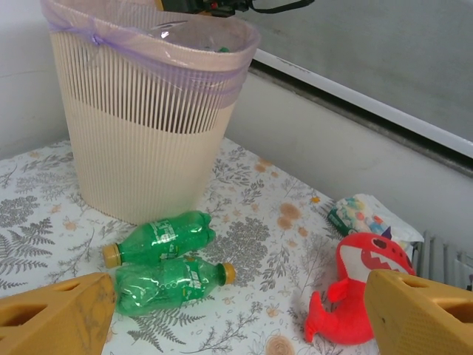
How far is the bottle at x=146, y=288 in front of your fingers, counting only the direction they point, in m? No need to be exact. 0.18
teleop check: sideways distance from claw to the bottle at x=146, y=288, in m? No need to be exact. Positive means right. -0.11
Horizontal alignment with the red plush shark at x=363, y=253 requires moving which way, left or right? right
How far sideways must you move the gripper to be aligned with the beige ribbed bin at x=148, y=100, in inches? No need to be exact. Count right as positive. -4
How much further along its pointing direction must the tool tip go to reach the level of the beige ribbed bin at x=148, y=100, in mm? 257
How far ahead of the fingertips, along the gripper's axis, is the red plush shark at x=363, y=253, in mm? 283
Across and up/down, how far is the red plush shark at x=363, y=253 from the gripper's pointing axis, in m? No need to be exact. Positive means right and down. [0.19, 0.22]
